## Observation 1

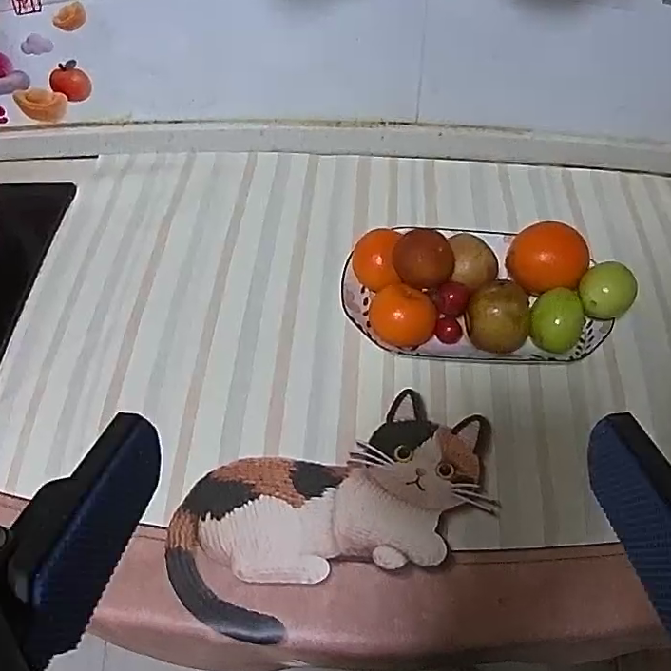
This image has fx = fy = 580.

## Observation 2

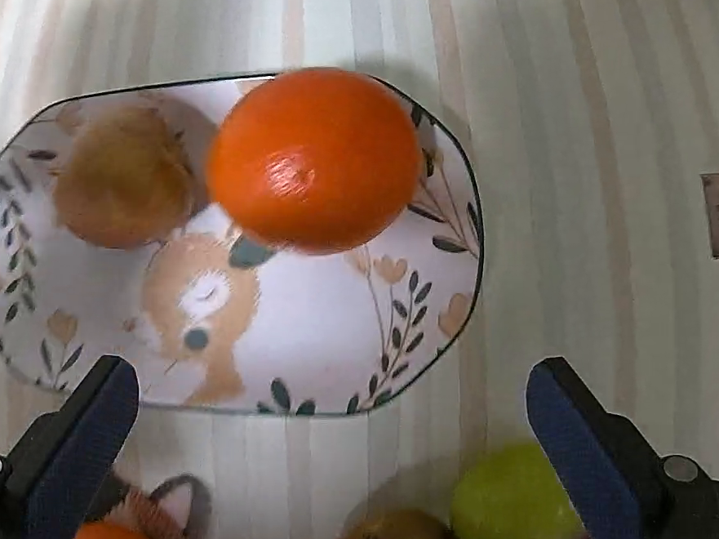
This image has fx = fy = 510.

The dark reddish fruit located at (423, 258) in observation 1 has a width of 5.4 centimetres.
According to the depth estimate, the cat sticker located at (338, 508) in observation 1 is 44.7 centimetres from the camera.
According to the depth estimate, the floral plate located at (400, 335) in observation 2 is 21.9 centimetres from the camera.
